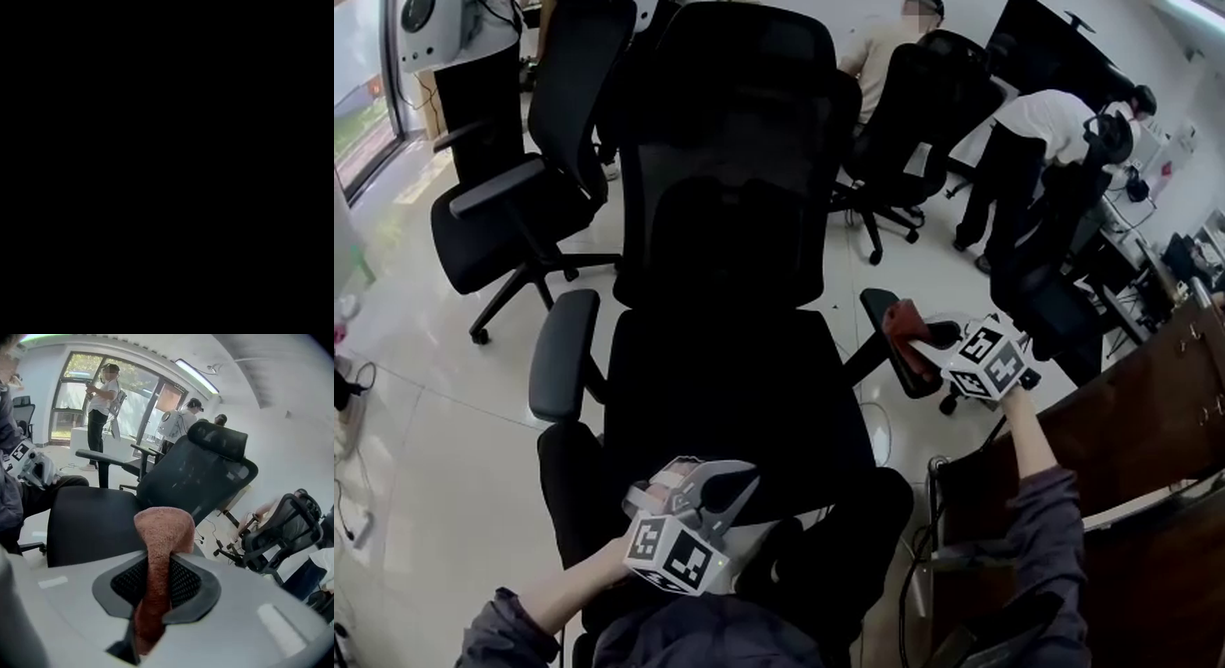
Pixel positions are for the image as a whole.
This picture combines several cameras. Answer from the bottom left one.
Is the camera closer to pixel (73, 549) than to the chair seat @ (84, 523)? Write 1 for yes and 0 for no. 1
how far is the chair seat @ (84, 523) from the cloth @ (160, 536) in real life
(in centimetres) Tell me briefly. The vector from the cloth @ (160, 536) to the chair seat @ (84, 523) has a length of 35.0 centimetres.
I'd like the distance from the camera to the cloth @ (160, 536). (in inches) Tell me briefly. Along the camera's viewing axis, the cloth @ (160, 536) is 3.7 inches out.
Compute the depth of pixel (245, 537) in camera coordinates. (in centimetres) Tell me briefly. Seen from the camera, pixel (245, 537) lies at a depth of 80.0 centimetres.
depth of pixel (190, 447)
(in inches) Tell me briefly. The z-distance from the camera to pixel (190, 447) is 21.6 inches.
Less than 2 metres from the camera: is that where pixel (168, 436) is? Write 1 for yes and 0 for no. 1
